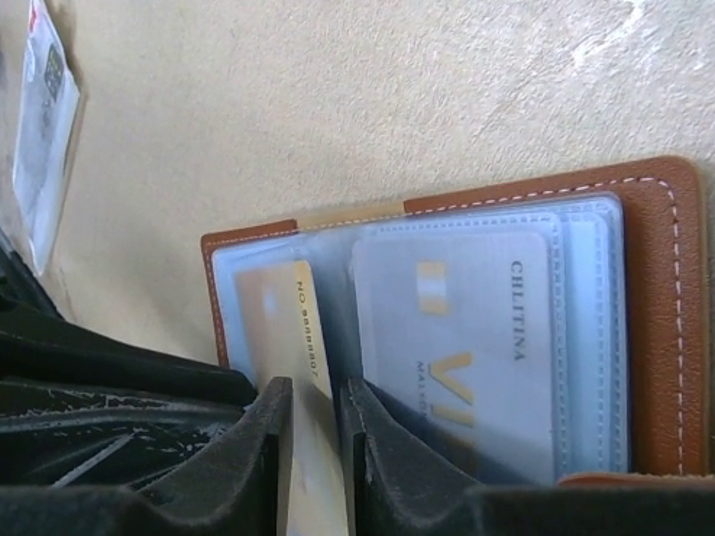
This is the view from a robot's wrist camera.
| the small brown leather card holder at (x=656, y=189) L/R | right |
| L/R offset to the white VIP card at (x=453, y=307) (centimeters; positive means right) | +3 |
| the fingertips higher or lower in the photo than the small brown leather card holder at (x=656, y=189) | lower |
